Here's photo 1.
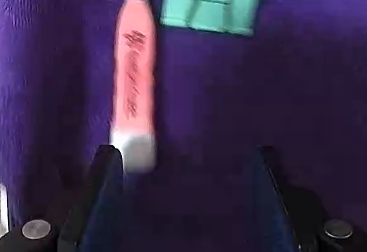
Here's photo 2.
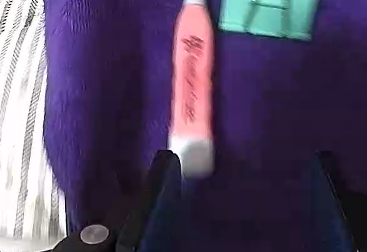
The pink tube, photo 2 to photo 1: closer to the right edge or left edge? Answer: Left edge.
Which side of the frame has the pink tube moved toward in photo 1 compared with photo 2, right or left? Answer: Left.
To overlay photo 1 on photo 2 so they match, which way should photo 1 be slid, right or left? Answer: Right.
